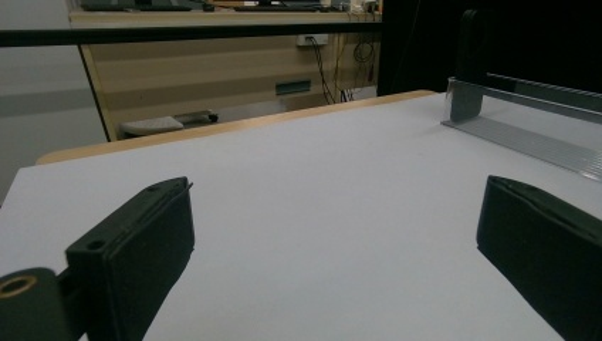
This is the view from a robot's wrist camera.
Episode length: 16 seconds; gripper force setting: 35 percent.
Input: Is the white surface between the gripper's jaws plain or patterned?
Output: plain
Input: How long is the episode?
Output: The episode is 16 seconds long.
Input: Range to the surface at (226, 46) (mm)?
Output: 1395 mm
Input: Depth order question: does the surface at (39, 240) come after the spot at (524, 134) going away from the camera?
Output: no
Input: Need depth of the surface at (161, 257) from the camera. Report lengths in mm.
Output: 74 mm
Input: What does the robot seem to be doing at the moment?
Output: It seems to be holding its open gripper over a white-covered table, with nothing between the jaws.
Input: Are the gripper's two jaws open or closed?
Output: open, spread wide apart
